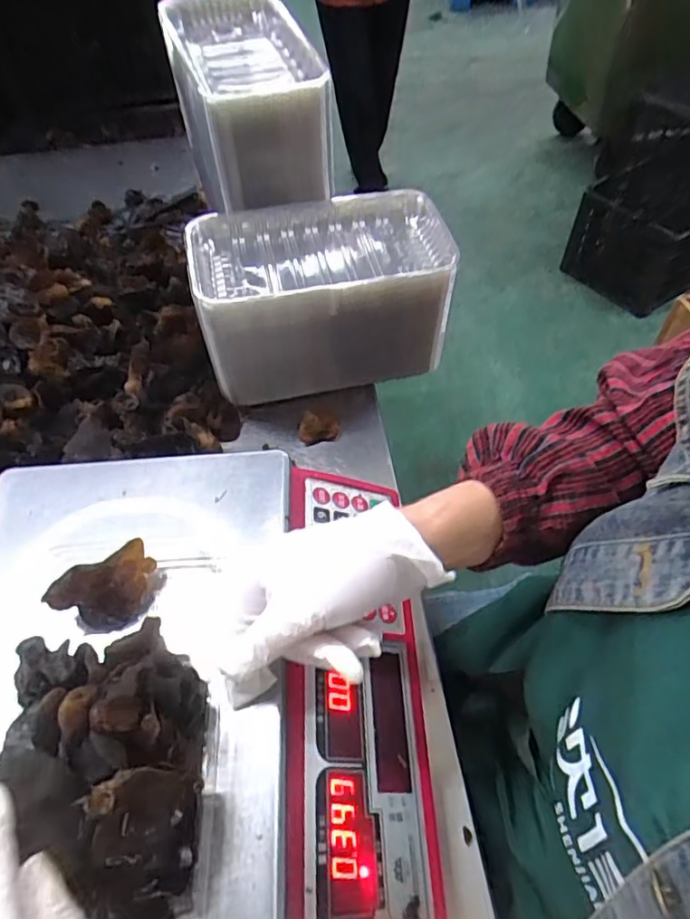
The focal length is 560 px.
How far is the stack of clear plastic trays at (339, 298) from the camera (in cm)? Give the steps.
Opposite edges: (192, 297), (459, 260)
Actual size ≈ 27.5 cm
Size in pixels = sqrt((459 - 192)^2 + (297 - 260)^2) = 270 px
Depth = focal length * actual size / size in pixels = 560 * 27.5 / 270 = 57.0 cm
